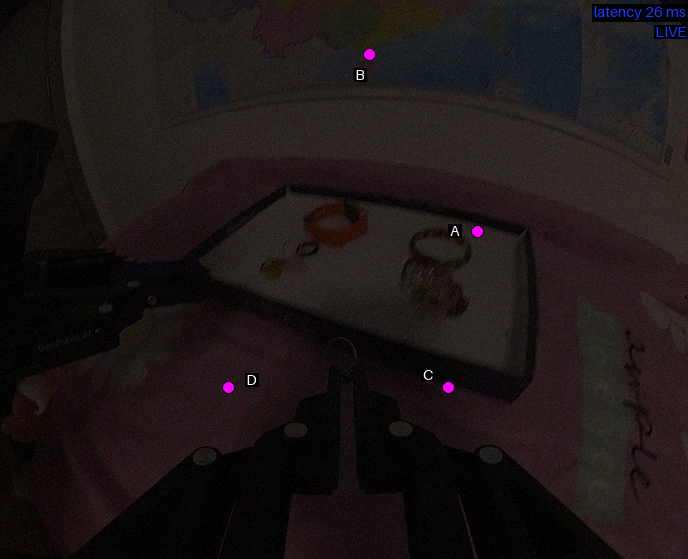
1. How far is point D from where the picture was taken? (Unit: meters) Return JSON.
{"result_m": 0.179}
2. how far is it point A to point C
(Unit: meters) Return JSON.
{"result_m": 0.185}
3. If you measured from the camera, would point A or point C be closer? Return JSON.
{"result": "point C"}
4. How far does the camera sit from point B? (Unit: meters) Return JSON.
{"result_m": 0.300}
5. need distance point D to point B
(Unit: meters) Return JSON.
{"result_m": 0.407}
